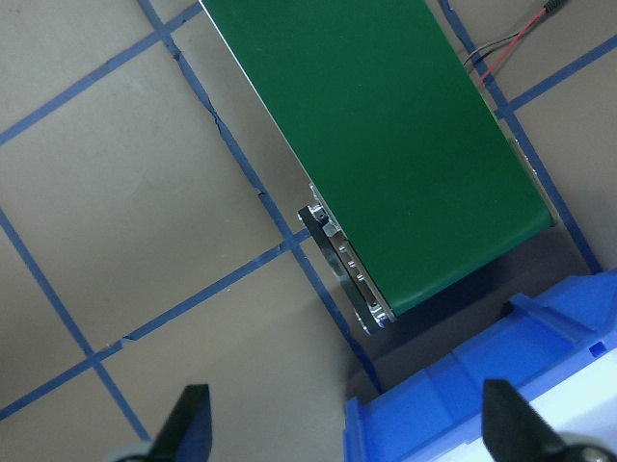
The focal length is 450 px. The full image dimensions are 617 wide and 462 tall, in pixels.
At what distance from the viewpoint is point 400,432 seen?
1.208ft

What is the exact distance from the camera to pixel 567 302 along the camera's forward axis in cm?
38.5

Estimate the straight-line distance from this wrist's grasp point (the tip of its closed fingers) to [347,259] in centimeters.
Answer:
23.2

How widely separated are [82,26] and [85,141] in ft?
0.366

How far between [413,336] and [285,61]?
0.285 metres

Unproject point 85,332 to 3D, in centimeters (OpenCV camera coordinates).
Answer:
(-23.3, 10.5, 46.3)

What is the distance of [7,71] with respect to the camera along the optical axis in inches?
17.38

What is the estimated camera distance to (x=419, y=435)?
0.347 metres

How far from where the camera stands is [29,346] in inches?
18.35

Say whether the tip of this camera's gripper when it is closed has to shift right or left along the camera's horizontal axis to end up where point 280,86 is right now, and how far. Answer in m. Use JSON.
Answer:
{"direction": "left", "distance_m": 0.036}

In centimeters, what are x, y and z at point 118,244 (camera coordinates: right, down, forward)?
(-19.4, 1.4, 45.3)

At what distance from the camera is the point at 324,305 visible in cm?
45.0

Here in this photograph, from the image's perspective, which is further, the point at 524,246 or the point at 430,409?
the point at 524,246

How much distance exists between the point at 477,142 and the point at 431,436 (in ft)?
0.755

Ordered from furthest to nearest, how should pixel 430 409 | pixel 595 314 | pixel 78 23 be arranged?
pixel 78 23, pixel 430 409, pixel 595 314

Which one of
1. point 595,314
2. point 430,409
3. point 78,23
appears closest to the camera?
point 595,314

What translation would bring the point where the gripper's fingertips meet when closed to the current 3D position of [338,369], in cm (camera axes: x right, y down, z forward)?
(1.7, 8.3, 29.5)

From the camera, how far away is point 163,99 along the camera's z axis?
1.436 ft

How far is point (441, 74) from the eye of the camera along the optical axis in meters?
0.354

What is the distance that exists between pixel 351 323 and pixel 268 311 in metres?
0.084

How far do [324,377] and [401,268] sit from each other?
15.9cm

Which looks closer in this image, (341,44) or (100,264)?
(341,44)

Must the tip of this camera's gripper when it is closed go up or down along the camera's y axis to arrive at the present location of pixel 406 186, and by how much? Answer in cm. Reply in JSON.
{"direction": "up", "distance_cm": 9.4}

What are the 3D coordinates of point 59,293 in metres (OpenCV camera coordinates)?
(-0.258, 0.064, 0.460)

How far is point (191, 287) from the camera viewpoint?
1.489 feet

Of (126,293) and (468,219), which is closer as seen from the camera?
(468,219)

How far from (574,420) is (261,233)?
354 millimetres
